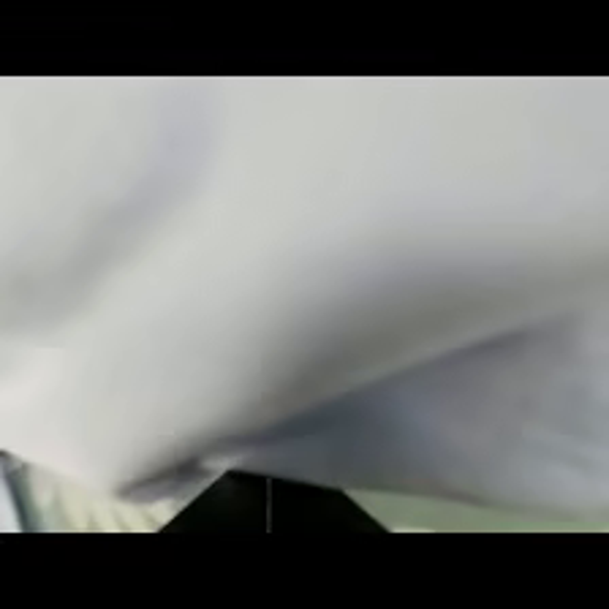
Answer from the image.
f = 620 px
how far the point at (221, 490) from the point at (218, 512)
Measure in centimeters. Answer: roughly 1.0 cm
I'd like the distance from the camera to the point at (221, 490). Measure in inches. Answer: roughly 5.9 in
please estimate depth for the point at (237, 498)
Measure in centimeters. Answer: roughly 15.2 cm
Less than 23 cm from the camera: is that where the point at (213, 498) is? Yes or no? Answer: yes
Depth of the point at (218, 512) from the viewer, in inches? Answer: roughly 5.6 in
